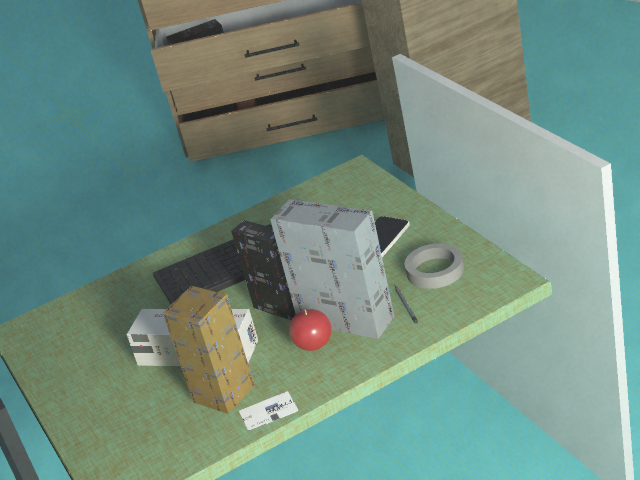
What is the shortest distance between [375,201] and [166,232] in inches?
54.99

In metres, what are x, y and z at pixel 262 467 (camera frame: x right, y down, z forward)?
(-0.131, 0.519, 2.685)

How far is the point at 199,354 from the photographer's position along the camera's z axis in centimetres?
185.1

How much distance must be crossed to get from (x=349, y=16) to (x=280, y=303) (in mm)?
1703

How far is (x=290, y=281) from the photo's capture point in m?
2.01

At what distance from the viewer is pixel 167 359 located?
6.665ft

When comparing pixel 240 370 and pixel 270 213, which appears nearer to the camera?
pixel 240 370

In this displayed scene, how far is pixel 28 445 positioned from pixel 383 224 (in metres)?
1.20

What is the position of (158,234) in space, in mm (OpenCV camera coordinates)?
(-496, -17, 3615)

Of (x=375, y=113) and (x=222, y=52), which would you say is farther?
(x=375, y=113)

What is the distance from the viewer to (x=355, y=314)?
1.98 meters

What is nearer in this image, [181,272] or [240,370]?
[240,370]

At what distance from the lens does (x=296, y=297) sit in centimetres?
203.0

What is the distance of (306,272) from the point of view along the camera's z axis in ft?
6.49

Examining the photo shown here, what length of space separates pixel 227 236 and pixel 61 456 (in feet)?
2.03

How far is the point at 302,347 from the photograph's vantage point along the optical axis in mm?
1973

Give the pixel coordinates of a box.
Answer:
(334, 265)

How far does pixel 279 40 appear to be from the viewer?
3.59 meters
